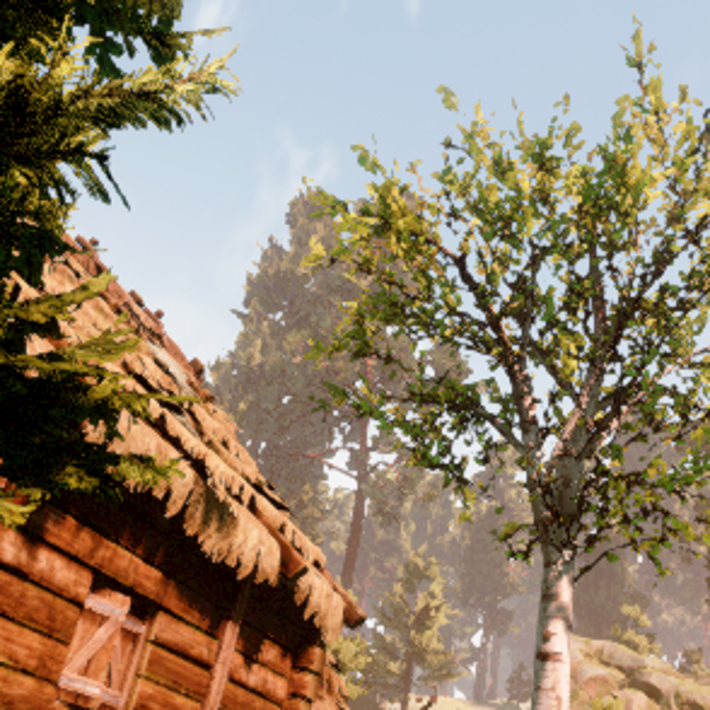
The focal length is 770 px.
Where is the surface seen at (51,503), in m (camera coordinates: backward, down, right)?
(-6.46, 1.32, -2.72)

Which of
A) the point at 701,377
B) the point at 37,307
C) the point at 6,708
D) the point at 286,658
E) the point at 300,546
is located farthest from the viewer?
the point at 701,377

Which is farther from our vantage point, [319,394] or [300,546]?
[319,394]

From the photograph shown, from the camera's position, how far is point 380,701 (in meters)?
70.8

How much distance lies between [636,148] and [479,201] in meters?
3.21

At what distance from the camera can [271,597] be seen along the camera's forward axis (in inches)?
384

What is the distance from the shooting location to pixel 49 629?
624 centimetres

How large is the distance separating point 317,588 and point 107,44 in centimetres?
769

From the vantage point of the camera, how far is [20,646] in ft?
19.4

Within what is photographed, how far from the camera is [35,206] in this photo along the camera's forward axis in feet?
6.83

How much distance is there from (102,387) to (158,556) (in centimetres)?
502

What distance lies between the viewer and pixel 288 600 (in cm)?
1013

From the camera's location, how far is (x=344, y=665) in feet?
139

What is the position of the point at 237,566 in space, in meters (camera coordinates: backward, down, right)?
(-9.08, 2.59, -1.43)

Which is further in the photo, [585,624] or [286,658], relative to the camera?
[585,624]

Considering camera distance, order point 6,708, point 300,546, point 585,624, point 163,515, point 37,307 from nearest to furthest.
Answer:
point 37,307, point 6,708, point 163,515, point 300,546, point 585,624

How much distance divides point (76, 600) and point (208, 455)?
8.60 feet

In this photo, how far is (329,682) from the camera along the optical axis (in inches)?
498

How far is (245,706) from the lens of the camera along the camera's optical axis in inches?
354

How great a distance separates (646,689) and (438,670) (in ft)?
77.3

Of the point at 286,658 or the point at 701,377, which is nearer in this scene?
the point at 286,658

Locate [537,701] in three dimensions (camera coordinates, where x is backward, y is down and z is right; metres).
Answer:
(-14.11, 6.34, 3.24)

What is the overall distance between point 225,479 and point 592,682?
144 ft
